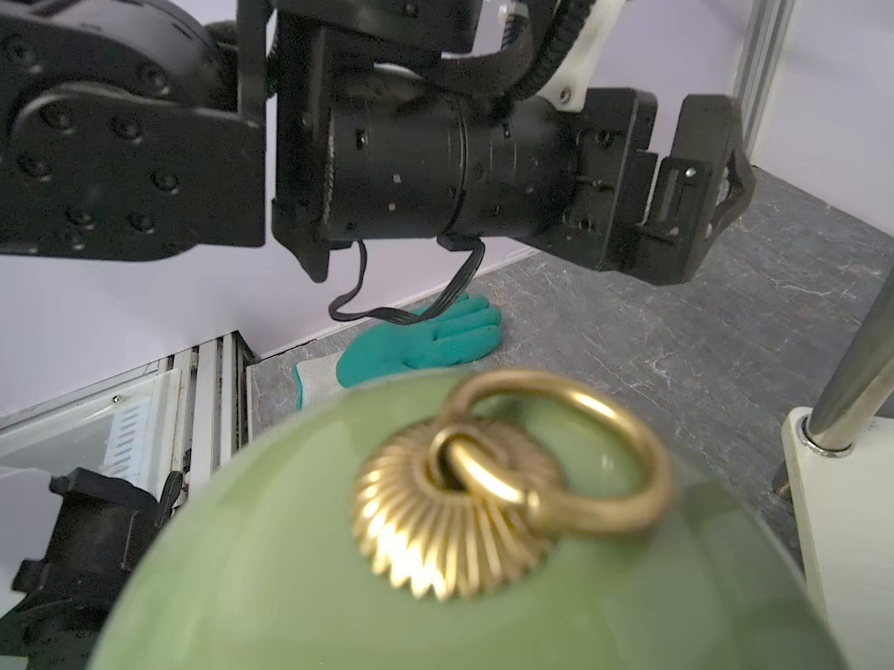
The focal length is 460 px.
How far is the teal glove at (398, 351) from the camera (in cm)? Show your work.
True span: about 18.1 cm
Opposite edges: (336, 374), (501, 316)
Span in the image = sqrt((501 - 336)^2 + (374 - 316)^2) = 175 px
Distance from the camera = focal length * true span / span in the image = 460 * 18.1 / 175 = 47.6 cm
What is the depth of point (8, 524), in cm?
22.2
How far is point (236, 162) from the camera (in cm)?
12.1
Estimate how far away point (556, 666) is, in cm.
6.5
